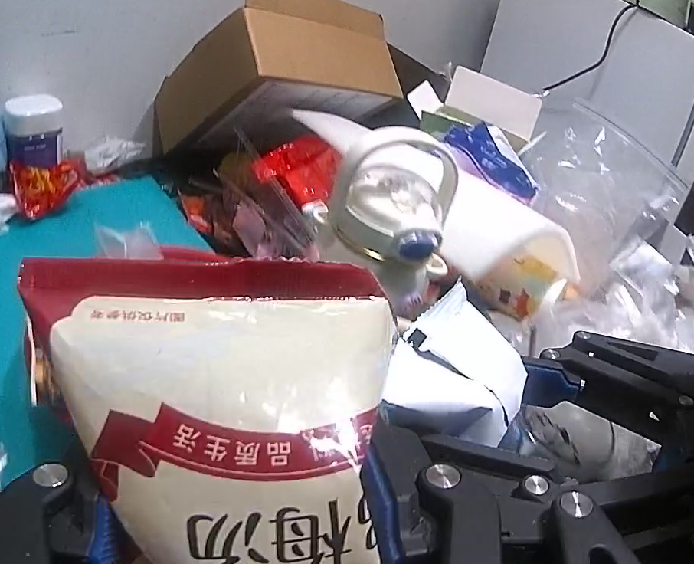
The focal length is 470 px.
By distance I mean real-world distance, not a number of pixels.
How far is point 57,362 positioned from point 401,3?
89.4cm

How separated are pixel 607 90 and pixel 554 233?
55.6cm

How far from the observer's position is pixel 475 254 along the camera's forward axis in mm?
353

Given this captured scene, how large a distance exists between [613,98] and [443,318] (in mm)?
814

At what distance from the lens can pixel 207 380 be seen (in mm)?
77

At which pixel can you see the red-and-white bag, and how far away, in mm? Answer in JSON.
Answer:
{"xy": [237, 398], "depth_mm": 77}

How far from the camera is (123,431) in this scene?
69 mm

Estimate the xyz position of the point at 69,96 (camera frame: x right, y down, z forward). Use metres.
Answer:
(-0.338, -0.235, 0.480)

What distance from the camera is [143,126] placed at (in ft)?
1.911

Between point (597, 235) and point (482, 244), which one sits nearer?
point (482, 244)

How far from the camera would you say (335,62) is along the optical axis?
497 millimetres

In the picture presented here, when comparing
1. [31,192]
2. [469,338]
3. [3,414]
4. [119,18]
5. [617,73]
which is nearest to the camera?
[469,338]

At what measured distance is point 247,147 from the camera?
47.4 cm

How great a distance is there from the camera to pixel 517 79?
0.859m

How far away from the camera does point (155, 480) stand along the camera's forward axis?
6.8cm

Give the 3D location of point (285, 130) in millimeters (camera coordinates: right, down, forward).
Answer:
(-70, -181, 540)

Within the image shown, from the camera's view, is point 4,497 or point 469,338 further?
point 469,338

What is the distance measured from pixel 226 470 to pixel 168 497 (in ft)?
0.035
